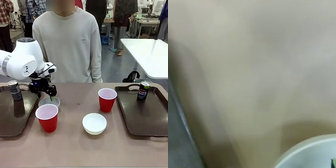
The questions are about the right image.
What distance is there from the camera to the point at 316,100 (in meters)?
0.187

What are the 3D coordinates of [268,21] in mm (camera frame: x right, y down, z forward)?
(13, -51, 178)

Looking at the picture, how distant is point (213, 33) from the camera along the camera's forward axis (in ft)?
0.584

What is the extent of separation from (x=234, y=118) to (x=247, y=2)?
98mm

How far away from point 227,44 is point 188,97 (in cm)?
5.5

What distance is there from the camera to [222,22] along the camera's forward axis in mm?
177

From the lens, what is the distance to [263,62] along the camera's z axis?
0.182 meters

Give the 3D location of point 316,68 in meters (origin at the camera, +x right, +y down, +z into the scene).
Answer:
(0.055, -0.013, 0.184)

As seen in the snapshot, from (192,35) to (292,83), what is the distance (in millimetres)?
93

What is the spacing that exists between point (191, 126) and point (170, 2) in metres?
0.108

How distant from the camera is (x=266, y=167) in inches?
7.52

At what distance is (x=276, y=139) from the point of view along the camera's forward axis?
18.9 centimetres

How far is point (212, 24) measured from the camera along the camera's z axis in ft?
0.581

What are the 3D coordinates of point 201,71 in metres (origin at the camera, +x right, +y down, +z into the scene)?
(-0.042, -0.010, 0.181)

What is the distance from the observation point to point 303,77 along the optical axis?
184mm

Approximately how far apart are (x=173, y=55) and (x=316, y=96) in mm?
128

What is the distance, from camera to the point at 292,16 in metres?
0.178

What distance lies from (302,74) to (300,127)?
4.6cm
